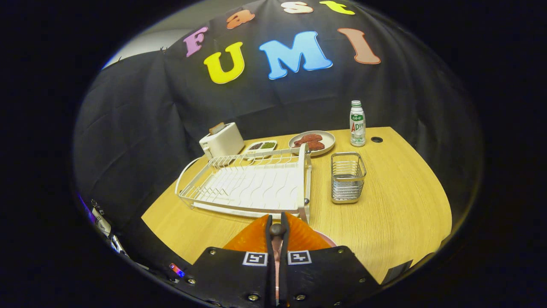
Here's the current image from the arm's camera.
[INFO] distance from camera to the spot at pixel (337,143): 0.557 m
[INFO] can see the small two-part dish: yes
